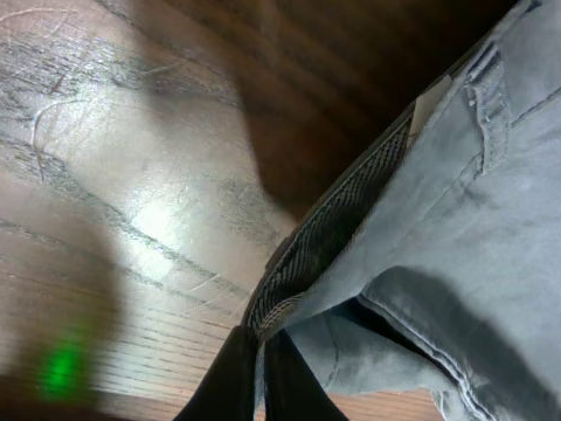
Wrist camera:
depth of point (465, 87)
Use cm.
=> 12.6 cm
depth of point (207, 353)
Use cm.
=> 18.3 cm
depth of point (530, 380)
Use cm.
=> 22.7 cm
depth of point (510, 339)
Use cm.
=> 20.8 cm
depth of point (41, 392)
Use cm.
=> 17.4 cm
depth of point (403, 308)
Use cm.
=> 17.0 cm
